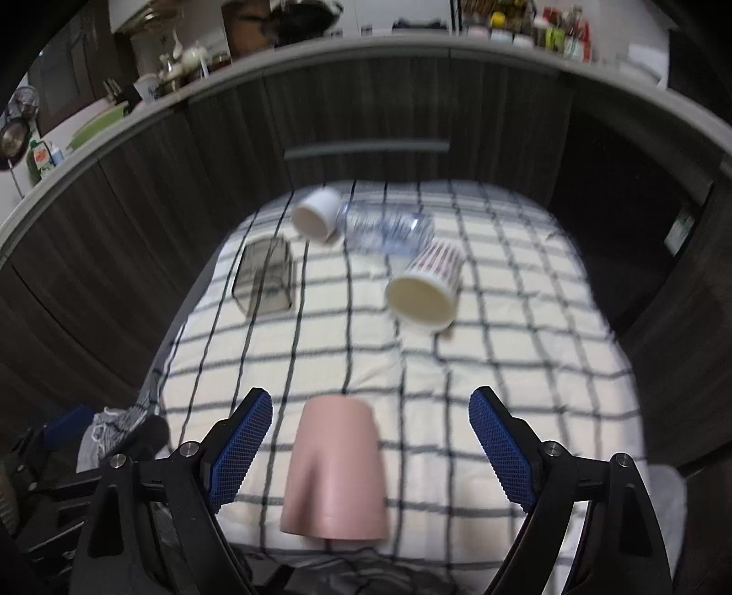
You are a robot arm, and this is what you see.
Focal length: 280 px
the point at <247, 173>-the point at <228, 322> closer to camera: The point at <228, 322>.
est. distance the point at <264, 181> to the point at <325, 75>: 20.0 inches.
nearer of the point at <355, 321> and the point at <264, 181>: The point at <355, 321>.
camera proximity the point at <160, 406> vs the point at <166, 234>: The point at <160, 406>.
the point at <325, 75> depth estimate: 25.3 inches.
